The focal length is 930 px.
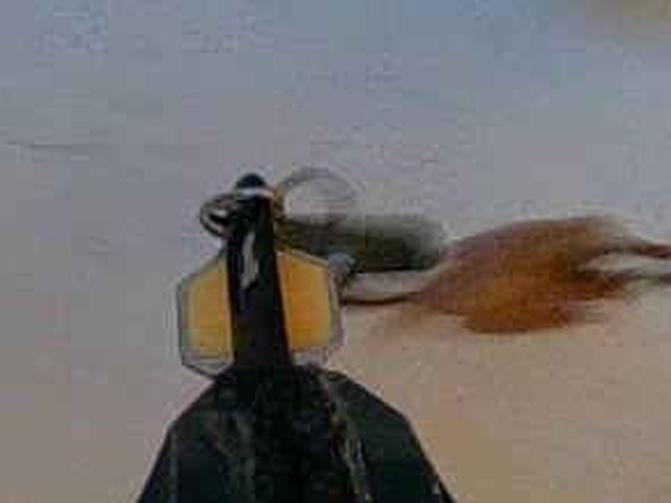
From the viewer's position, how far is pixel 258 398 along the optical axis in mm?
93

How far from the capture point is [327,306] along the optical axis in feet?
0.371

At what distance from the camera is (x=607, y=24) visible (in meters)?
0.167

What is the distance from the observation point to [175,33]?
0.564 feet

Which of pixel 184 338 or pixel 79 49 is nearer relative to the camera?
pixel 184 338

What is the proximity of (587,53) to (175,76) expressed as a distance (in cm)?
7.3

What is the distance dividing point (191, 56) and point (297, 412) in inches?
3.99

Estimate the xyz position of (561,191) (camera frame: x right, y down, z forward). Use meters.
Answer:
(0.041, -0.011, 0.183)

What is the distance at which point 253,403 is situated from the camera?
9.2 centimetres

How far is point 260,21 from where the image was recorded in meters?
0.170

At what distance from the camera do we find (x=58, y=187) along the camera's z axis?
192 millimetres

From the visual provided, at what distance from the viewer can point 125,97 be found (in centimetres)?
17.9

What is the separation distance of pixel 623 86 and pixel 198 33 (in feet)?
0.246

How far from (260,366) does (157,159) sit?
9.7 centimetres

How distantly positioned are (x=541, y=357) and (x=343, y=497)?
133 millimetres

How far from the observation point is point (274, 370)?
0.097 metres

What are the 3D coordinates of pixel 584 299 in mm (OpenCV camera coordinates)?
(49, 10, 197)

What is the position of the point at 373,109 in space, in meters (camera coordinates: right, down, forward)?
(0.006, -0.026, 0.177)
